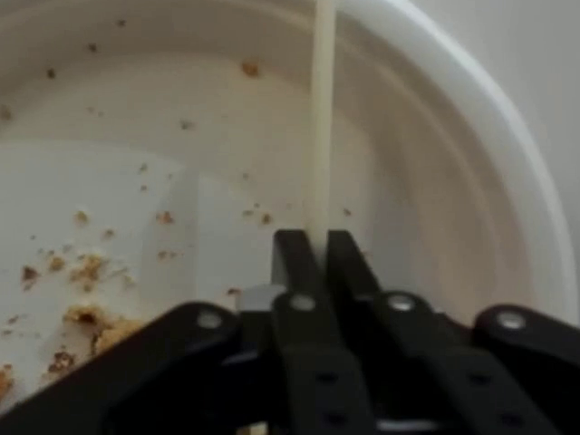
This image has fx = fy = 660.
**Is the plate at pixel column 22, row 177 less than 9.5 centimeters out from the lens? Write 1 for yes and 0 for no.**
0

**Is the point at column 381, row 56 less than 8.8 centimeters out from the lens? Write 1 for yes and 0 for no.**
0

**Is the point at column 312, row 279 less than 30 centimeters out from the lens? Write 1 for yes and 0 for no.**
1

